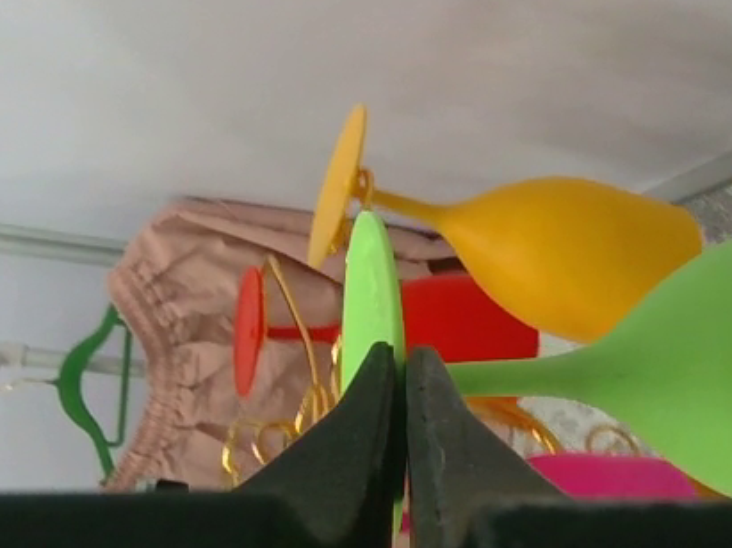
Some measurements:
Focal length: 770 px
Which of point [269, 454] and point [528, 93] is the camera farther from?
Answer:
point [269, 454]
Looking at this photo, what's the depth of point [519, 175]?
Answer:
approximately 66.2 centimeters
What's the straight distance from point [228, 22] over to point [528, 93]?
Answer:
approximately 20.1 centimeters
